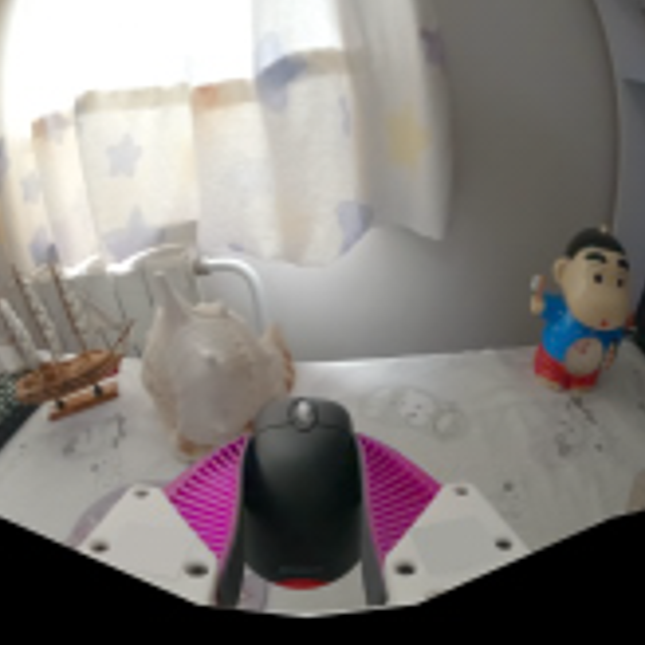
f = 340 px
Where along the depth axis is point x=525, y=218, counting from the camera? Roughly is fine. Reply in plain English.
Point x=525, y=218 lies at roughly 0.61m from the camera.
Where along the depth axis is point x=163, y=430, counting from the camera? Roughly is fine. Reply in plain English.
Point x=163, y=430 lies at roughly 0.39m from the camera.
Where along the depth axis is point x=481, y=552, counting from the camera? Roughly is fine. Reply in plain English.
Point x=481, y=552 lies at roughly 0.07m from the camera.
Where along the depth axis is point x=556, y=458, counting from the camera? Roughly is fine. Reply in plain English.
Point x=556, y=458 lies at roughly 0.31m from the camera.
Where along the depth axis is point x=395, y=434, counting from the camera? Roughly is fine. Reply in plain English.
Point x=395, y=434 lies at roughly 0.39m from the camera.
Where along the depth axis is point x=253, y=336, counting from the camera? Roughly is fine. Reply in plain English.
Point x=253, y=336 lies at roughly 0.41m from the camera.
